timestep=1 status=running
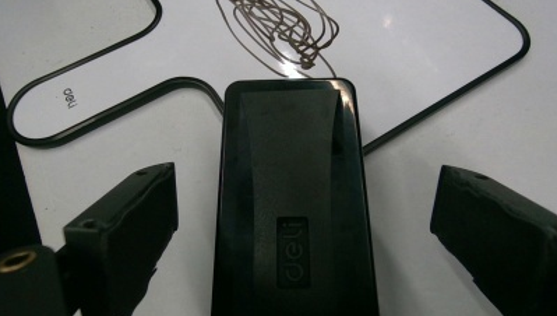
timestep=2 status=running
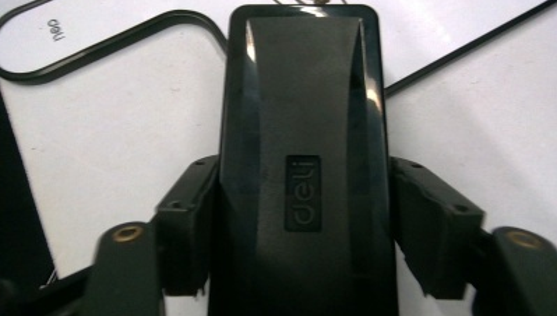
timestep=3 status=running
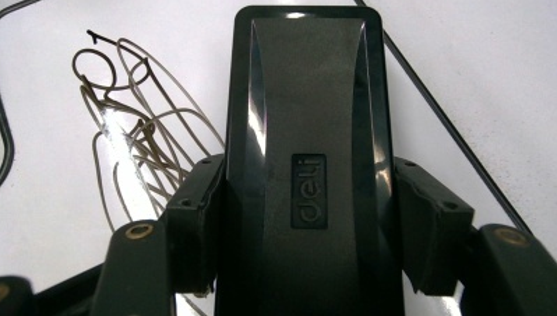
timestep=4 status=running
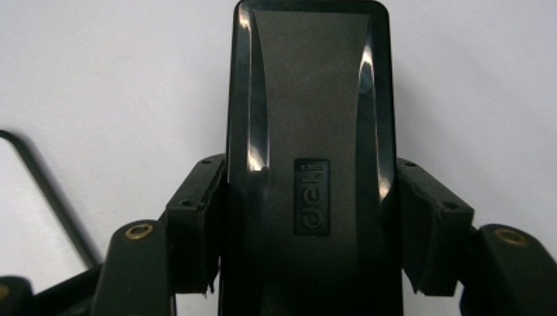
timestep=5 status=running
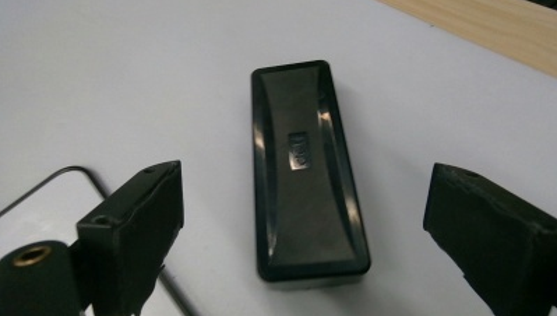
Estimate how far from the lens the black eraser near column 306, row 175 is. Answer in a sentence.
The camera depth at the black eraser near column 306, row 175 is 5.8 in.
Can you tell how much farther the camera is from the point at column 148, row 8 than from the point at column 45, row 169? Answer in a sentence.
Behind the point at column 45, row 169, at a greater camera distance, sits the point at column 148, row 8, by 2.9 in.
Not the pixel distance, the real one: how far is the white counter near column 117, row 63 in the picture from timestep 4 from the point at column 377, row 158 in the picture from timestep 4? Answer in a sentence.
The Euclidean distance from the white counter near column 117, row 63 in the picture from timestep 4 to the point at column 377, row 158 in the picture from timestep 4 measures 5.4 in.
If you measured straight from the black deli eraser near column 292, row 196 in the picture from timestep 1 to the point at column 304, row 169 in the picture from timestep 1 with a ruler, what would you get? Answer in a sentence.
The black deli eraser near column 292, row 196 in the picture from timestep 1 and the point at column 304, row 169 in the picture from timestep 1 sit about 0.4 in from each other.
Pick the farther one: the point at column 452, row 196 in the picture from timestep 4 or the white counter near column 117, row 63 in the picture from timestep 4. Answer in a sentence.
Given the point at column 452, row 196 in the picture from timestep 4 and the white counter near column 117, row 63 in the picture from timestep 4, the farther one from the lens is the white counter near column 117, row 63 in the picture from timestep 4.
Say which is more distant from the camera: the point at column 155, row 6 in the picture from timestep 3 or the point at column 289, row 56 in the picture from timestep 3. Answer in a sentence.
Of the point at column 155, row 6 in the picture from timestep 3 and the point at column 289, row 56 in the picture from timestep 3, the one sitting further away is the point at column 155, row 6 in the picture from timestep 3.
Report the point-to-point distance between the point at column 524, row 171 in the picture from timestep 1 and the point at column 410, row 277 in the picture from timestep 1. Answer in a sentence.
The estimated distance from the point at column 410, row 277 in the picture from timestep 1 to the point at column 524, row 171 in the picture from timestep 1 is 2.8 in.
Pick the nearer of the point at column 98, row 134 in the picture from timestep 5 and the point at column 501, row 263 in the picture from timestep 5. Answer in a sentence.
Of the two, the point at column 98, row 134 in the picture from timestep 5 and the point at column 501, row 263 in the picture from timestep 5, the one nearest the camera is the point at column 501, row 263 in the picture from timestep 5.
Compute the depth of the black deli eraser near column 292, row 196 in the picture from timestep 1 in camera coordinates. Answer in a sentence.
The camera sees the black deli eraser near column 292, row 196 in the picture from timestep 1 at a depth of 3.9 in.
